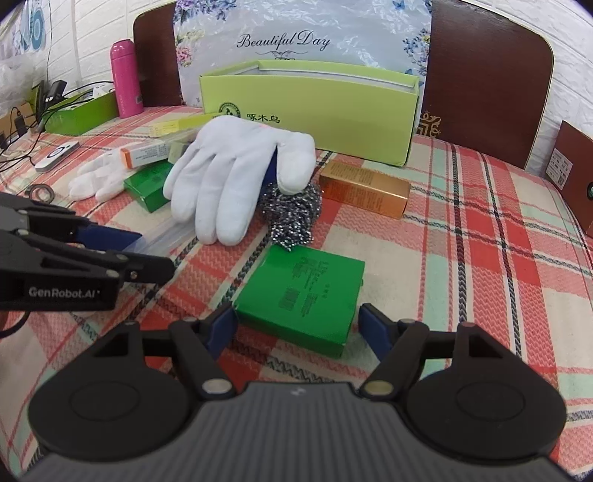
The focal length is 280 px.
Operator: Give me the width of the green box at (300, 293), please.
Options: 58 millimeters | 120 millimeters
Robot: 58 millimeters
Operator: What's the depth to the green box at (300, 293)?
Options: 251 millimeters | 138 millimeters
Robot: 138 millimeters
